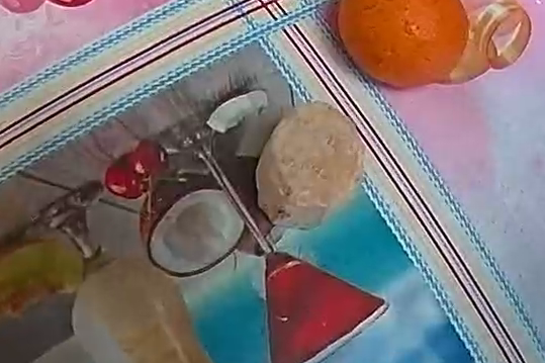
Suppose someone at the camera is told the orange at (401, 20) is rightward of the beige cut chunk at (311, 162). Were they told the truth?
yes
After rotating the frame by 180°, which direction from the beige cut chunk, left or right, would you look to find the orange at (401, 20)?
left
